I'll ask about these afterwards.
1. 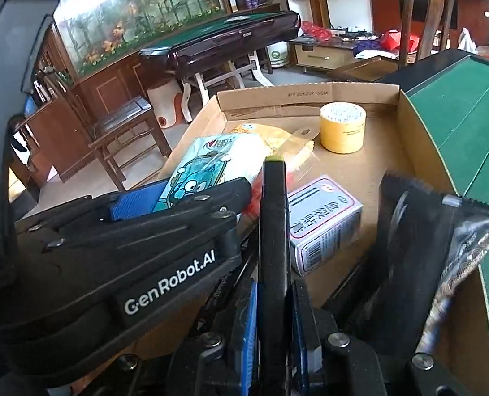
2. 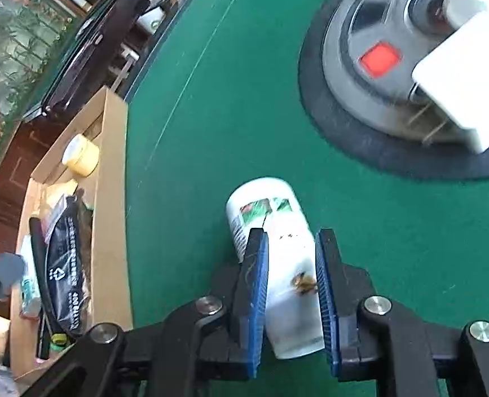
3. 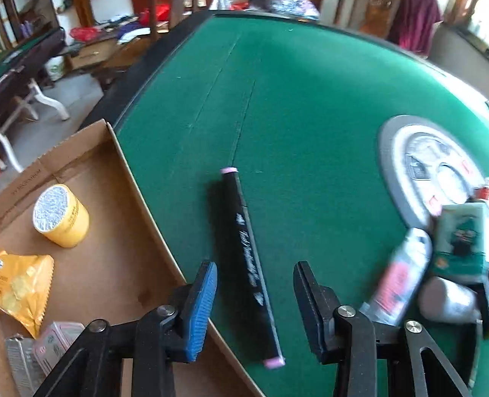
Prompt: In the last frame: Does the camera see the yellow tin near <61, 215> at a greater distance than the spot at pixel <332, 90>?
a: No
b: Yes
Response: a

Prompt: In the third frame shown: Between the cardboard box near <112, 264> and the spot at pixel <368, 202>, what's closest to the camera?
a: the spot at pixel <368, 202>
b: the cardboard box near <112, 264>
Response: b

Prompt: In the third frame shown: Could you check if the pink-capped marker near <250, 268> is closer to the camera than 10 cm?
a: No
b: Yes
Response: a

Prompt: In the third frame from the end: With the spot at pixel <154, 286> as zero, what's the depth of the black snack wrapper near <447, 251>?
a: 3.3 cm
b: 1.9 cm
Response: a

